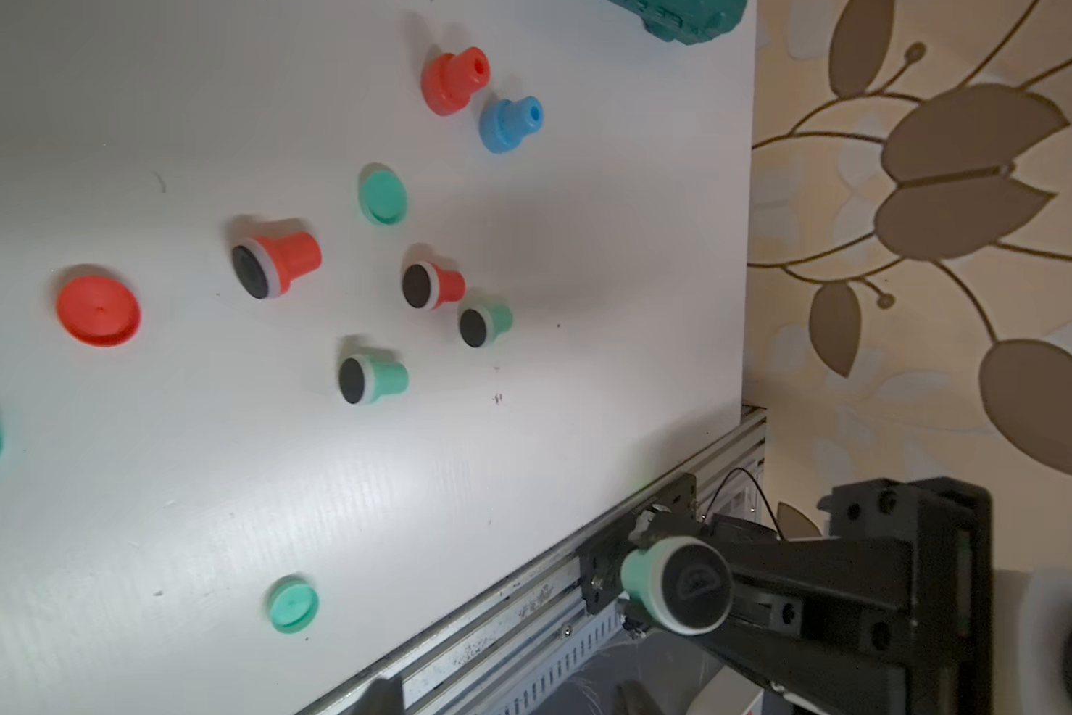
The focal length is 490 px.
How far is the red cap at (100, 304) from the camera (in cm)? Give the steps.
True size ~ 2.8 cm
Edges: (82, 342), (114, 278)
Size in pixels = sqrt((114 - 82)**2 + (342 - 278)**2) = 72 px
Distance from the camera = focal length * true size / size in pixels = 490 * 2.8 / 72 = 19.1 cm
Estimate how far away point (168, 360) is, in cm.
21.8
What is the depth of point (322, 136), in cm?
24.6
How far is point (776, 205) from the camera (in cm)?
61.5
